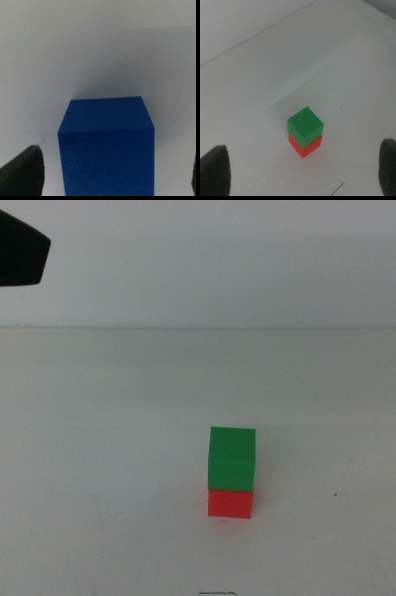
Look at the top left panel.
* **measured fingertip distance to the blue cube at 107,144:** 20 mm.
